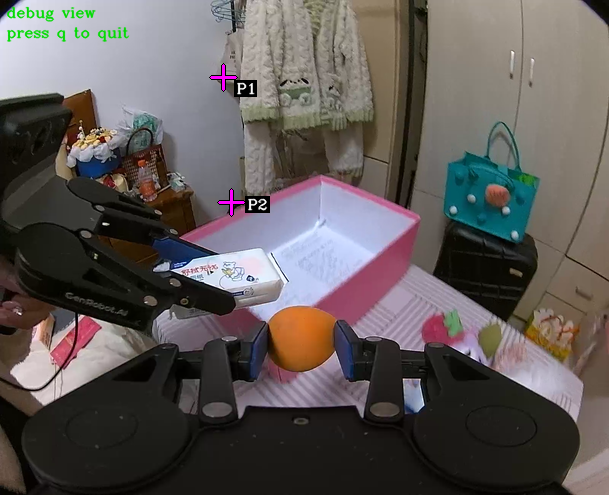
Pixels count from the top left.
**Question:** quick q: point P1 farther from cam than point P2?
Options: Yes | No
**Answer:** No

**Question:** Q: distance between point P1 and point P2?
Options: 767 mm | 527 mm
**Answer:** 767 mm

